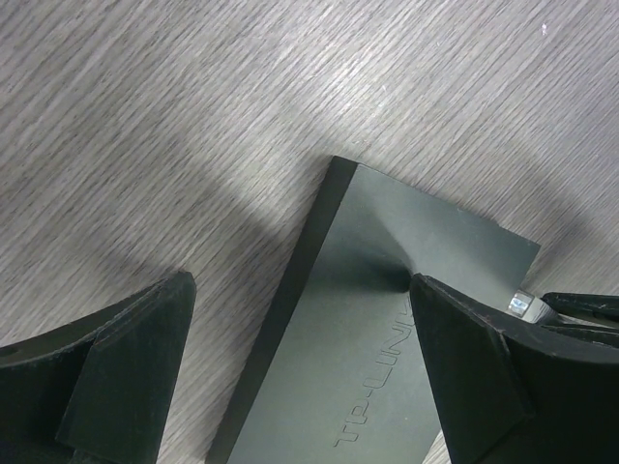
[request] Determine whether the spot at pixel column 521, row 142 is located at a distance greater than 10 cm from the camera. Yes or no?
[reply] Yes.
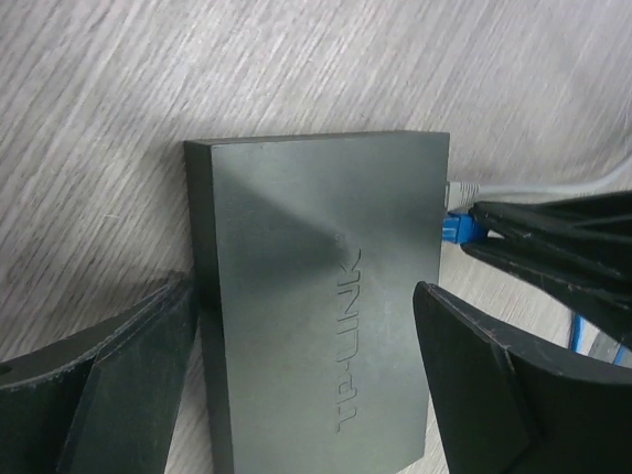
[request] Determine whether the spot at pixel column 282, row 125 is located at a distance greater than 7 cm from the camera. Yes or no?
[reply] Yes.
